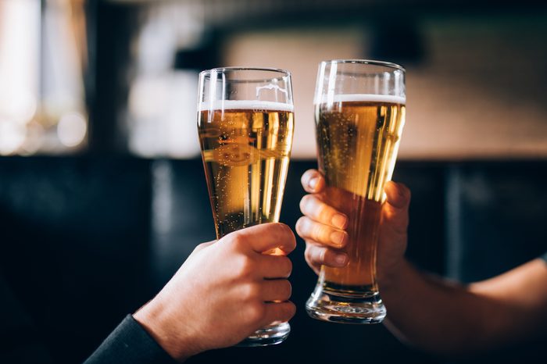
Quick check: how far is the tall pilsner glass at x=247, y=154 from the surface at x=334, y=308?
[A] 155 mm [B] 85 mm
A
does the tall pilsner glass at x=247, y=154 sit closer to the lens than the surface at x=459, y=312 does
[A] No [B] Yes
B
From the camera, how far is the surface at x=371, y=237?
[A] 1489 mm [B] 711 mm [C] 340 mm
B
